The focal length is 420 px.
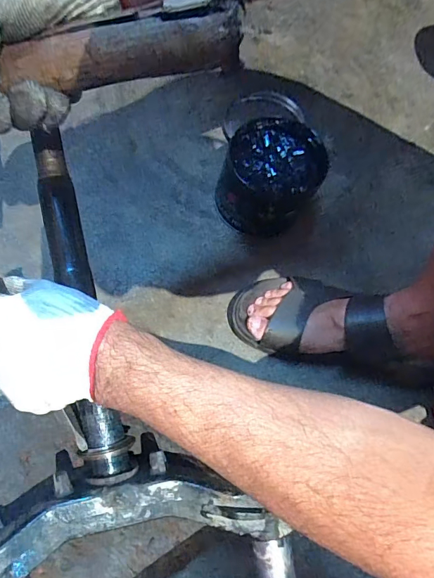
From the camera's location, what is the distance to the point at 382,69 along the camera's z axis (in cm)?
83.0

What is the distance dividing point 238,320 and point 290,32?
0.549m

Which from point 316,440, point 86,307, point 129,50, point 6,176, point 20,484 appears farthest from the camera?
point 6,176

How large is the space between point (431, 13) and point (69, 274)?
3.010 feet

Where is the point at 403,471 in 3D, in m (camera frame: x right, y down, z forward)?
(0.084, 0.085, 0.197)

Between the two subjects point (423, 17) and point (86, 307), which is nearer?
point (86, 307)

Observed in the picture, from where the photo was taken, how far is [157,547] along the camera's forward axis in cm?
34.1

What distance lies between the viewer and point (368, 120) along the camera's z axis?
2.517 feet

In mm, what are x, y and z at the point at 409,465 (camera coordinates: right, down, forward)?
(87, 84, 200)

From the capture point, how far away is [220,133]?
0.703 m

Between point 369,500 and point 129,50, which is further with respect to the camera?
point 129,50

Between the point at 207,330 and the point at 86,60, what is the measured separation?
0.348 metres

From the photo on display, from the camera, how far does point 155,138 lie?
0.670 metres

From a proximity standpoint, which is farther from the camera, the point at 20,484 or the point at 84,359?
the point at 20,484

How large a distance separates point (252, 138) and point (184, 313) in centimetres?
25.0

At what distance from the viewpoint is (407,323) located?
479 millimetres

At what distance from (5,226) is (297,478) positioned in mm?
523

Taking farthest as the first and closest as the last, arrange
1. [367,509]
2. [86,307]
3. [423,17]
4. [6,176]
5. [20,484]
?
[423,17] > [6,176] > [20,484] > [86,307] > [367,509]

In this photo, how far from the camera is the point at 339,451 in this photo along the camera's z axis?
0.207m

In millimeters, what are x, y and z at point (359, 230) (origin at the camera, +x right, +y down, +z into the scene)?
(201, -77, 667)

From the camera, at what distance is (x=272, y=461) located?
0.693 ft

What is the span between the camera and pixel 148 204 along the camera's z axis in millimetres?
614

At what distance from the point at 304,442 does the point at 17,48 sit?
0.931ft
